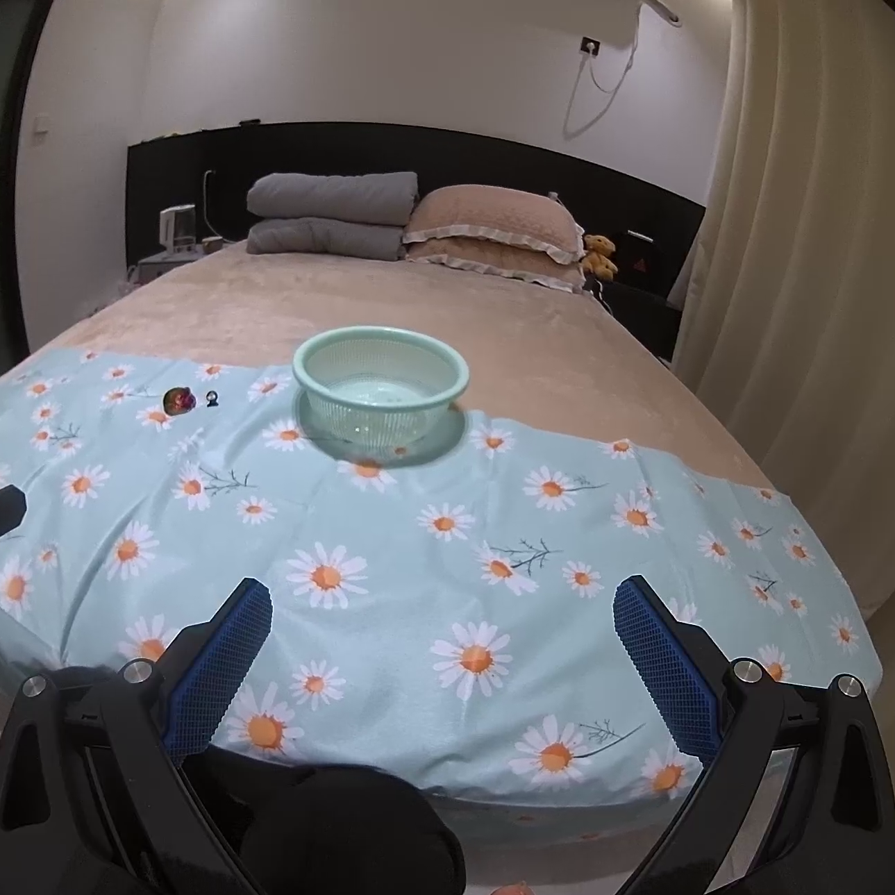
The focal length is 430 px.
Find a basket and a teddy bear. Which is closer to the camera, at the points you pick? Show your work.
Basket: pixel (378, 387), depth ≈ 58.4 cm
Teddy bear: pixel (598, 248), depth ≈ 166.4 cm
Compare the depths: 58.4 < 166.4
Closer: basket
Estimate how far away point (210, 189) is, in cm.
155.7
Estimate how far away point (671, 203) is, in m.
1.565
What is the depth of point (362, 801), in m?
0.189
